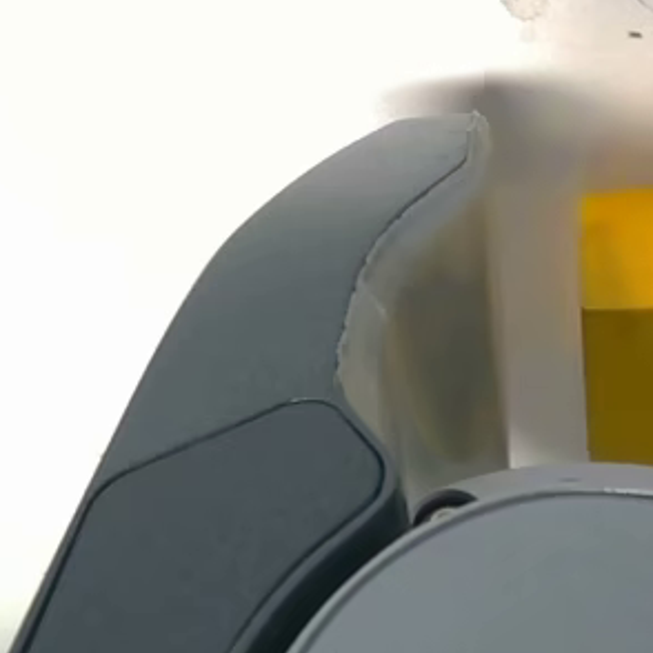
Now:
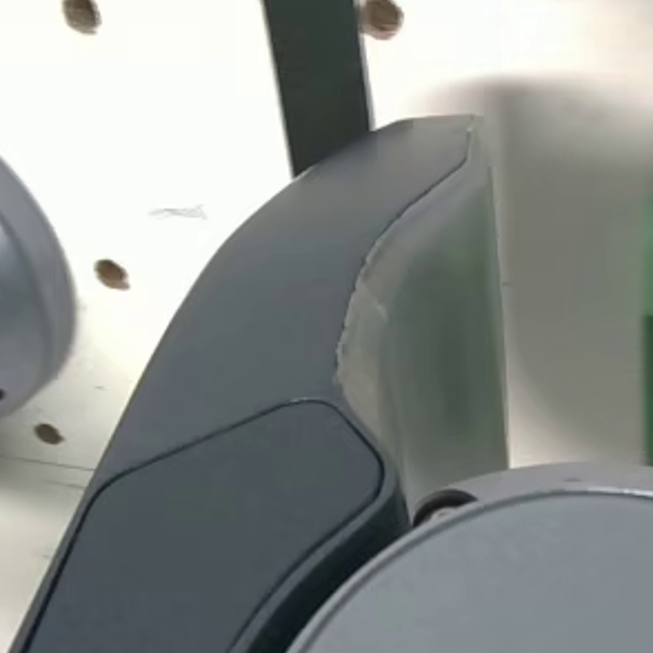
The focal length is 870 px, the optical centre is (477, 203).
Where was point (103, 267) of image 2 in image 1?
out of view
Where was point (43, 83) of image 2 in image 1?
out of view
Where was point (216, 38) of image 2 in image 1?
out of view
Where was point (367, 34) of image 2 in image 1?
out of view
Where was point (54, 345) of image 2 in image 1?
out of view
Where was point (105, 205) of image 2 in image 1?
out of view
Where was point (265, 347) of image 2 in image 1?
on the gripper
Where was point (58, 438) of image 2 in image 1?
out of view
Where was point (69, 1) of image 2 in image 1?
out of view
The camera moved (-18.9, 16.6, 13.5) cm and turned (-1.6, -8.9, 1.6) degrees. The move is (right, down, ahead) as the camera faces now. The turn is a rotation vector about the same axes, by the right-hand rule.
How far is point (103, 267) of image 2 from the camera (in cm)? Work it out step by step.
In image 1: out of view, so can't triangulate
Depth by eye ≈ 21.0 cm
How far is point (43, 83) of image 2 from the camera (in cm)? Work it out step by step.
In image 1: out of view, so can't triangulate
Depth by eye ≈ 18.7 cm
